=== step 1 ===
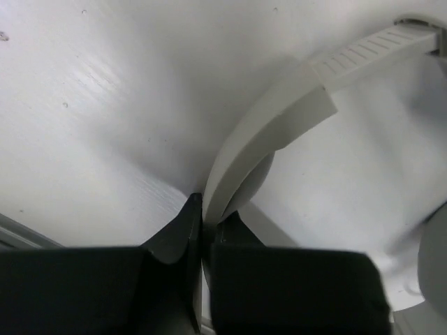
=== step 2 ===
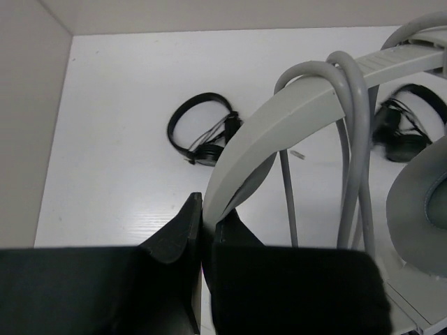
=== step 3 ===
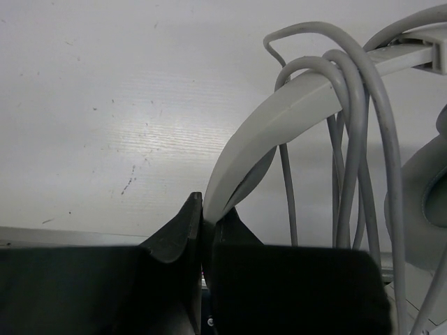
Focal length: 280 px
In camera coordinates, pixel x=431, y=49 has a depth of 0.075m.
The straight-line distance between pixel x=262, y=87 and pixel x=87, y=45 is 0.236m.
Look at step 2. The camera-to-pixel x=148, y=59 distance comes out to 0.653m.
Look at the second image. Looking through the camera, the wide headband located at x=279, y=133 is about 0.083m away.
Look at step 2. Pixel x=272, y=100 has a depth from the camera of 0.090m.
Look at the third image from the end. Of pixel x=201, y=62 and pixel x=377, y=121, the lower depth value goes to pixel x=201, y=62.
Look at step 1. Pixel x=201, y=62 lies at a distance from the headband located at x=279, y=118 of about 0.051m.
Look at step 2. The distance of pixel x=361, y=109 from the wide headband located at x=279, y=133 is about 0.023m.
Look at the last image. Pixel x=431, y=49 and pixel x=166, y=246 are 0.092m apart.
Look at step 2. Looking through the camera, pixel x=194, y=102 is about 0.603m away.
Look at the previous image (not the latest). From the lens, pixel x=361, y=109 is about 0.075m away.
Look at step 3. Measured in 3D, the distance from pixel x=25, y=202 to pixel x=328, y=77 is 0.413m.
